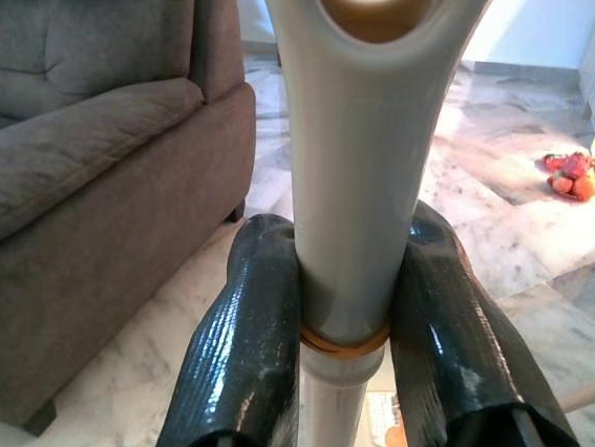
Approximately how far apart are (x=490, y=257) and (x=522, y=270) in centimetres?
8.9

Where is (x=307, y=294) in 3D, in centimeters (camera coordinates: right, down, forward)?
(0.2, 1.3, 8.2)

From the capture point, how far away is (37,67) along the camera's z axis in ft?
3.268

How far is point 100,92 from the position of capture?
93.9cm

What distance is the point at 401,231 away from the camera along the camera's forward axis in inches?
2.83

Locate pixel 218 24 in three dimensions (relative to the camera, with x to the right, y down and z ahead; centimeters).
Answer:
(-18.4, -46.7, 99.8)

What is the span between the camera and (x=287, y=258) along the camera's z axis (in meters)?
0.078

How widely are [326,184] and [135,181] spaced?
2.841 ft

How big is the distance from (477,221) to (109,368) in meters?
1.125

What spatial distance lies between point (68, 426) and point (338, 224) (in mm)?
1033

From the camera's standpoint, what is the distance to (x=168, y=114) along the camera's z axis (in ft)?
2.943

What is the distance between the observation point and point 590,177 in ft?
4.677

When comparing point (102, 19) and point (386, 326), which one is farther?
point (102, 19)

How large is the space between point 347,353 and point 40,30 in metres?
1.156

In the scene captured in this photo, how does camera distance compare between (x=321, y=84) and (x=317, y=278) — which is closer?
(x=321, y=84)

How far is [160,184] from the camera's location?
91.5 cm

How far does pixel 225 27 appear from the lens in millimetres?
1018

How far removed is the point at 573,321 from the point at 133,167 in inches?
42.23

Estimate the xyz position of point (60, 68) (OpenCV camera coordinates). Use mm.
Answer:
(-529, -346, 963)

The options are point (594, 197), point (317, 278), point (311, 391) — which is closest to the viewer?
point (317, 278)

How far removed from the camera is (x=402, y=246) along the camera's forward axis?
0.248ft

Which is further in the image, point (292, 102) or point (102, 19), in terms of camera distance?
point (102, 19)

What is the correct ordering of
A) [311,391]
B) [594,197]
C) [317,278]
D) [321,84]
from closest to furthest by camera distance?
[321,84] → [317,278] → [311,391] → [594,197]
